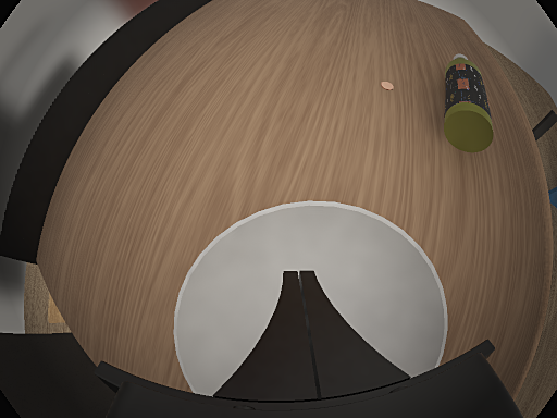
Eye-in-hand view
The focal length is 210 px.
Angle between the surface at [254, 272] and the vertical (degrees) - 50°
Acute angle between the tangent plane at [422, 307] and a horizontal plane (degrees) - 62°
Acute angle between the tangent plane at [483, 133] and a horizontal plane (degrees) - 90°
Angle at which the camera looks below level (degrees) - 70°
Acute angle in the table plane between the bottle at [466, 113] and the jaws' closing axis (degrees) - 59°
